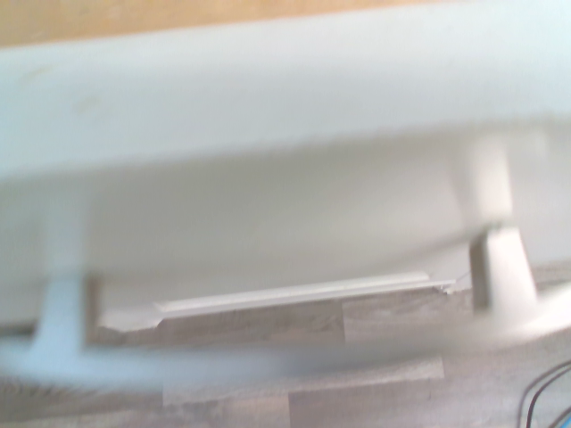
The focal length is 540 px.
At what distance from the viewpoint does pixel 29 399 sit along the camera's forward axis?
2.841ft

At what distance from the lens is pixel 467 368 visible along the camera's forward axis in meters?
0.88

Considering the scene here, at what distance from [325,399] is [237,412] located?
0.14 meters

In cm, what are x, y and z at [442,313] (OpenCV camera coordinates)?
(26.1, 17.5, 91.2)

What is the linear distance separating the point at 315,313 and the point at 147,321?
27.4 centimetres

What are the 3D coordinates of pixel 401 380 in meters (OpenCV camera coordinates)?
(0.186, 0.276, 0.878)

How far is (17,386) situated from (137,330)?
203mm

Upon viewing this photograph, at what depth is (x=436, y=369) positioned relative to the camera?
88.3cm

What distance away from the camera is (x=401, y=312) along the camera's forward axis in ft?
3.00

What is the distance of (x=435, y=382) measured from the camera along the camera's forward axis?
876 mm

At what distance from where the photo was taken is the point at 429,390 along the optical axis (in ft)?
2.86

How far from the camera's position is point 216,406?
34.02 inches

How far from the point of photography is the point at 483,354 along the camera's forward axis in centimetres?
88.7

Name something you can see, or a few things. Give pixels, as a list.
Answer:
- blurred handle bar [268,369]

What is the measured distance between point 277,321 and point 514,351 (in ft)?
1.27
